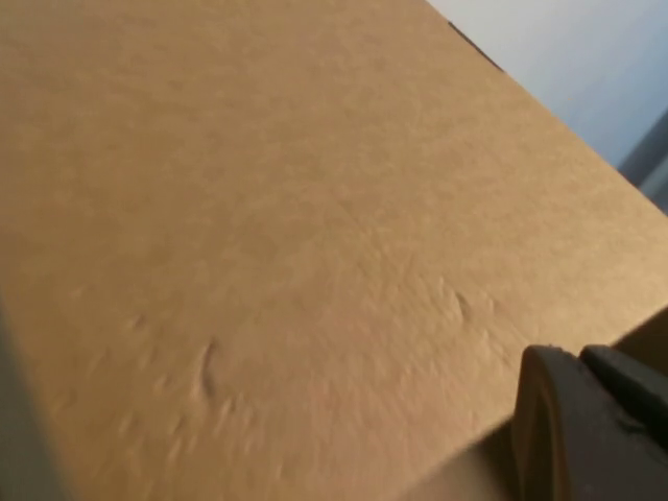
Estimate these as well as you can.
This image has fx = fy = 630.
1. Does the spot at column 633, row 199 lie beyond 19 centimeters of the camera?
Yes.
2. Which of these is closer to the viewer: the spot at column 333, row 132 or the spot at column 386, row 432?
spot at column 386, row 432
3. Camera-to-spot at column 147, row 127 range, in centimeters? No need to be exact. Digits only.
23
